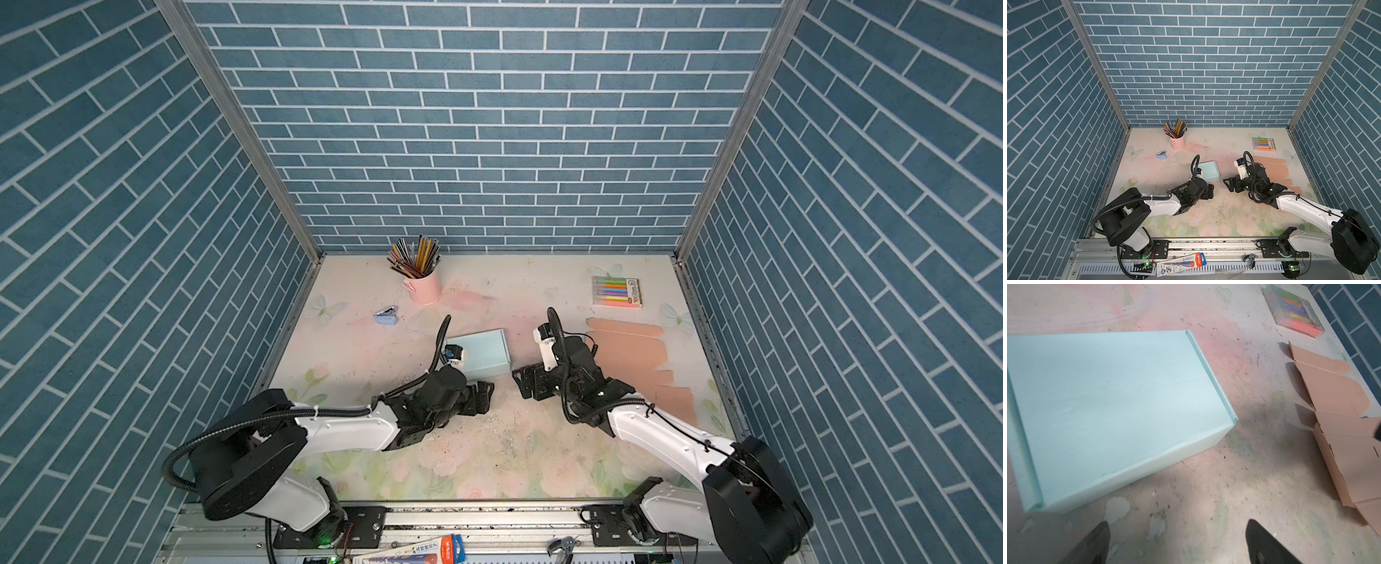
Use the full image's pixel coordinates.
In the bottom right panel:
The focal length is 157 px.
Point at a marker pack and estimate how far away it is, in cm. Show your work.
Location: (1295, 310)
Opposite edges: (1265, 299), (1322, 326)
Span in the image = √((1322 − 1265)² + (326 − 299)²) = 63 px
Physical span ≈ 14.6 cm
Distance from the camera = focal length × physical span ÷ span in the image = 157 × 14.6 ÷ 63 = 36.4 cm
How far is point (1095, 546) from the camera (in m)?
0.08
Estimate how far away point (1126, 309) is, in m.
0.20
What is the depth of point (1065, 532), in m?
0.11
